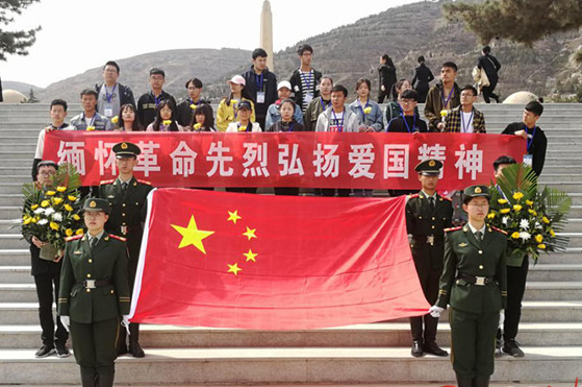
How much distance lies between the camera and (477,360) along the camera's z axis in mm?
5255

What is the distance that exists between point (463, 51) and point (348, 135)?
47.1 meters

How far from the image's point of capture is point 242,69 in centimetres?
5189

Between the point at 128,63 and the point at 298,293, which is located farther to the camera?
the point at 128,63

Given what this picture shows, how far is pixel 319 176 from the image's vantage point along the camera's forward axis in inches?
298

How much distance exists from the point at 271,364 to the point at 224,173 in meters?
2.45

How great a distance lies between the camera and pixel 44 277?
6.25 m

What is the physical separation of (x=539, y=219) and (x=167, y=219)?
146 inches

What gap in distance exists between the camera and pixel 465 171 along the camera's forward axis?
754 centimetres

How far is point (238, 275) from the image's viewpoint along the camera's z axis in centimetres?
601

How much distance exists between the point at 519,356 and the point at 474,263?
5.56 ft

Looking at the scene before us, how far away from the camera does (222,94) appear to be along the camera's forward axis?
38.1 meters

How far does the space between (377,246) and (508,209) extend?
1.36 meters

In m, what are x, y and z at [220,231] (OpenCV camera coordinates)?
(-0.71, 0.38, 6.25)

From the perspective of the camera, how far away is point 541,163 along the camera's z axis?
7680mm

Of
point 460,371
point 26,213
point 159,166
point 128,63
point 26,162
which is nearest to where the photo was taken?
point 460,371

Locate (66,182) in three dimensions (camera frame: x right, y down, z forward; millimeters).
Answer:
(-2335, -119, 6439)

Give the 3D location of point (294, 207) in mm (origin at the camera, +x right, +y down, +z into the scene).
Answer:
(31, 140, 6478)

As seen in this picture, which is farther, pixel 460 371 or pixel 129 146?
pixel 129 146

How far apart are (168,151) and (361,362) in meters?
3.34

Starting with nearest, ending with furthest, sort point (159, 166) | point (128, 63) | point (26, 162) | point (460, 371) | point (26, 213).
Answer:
point (460, 371), point (26, 213), point (159, 166), point (26, 162), point (128, 63)

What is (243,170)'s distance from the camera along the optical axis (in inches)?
296

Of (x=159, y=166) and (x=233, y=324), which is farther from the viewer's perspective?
(x=159, y=166)
